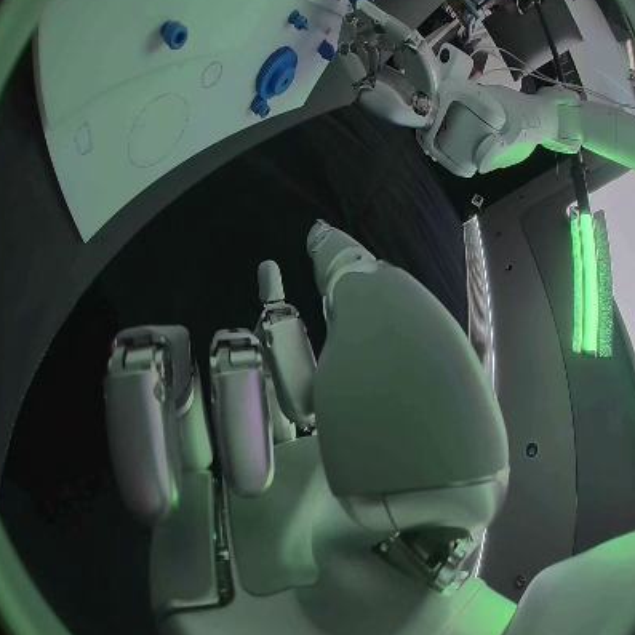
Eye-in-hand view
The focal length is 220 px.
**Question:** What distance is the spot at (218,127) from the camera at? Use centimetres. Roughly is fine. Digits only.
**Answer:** 20

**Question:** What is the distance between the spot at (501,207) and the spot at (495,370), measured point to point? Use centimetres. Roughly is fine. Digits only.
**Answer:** 178

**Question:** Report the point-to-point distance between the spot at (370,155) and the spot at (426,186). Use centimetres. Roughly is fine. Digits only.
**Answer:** 94

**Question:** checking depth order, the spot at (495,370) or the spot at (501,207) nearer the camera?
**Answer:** spot at (495,370)

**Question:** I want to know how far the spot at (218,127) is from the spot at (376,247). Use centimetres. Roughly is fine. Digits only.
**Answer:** 88

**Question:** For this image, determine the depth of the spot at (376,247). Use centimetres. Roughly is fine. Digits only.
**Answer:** 98

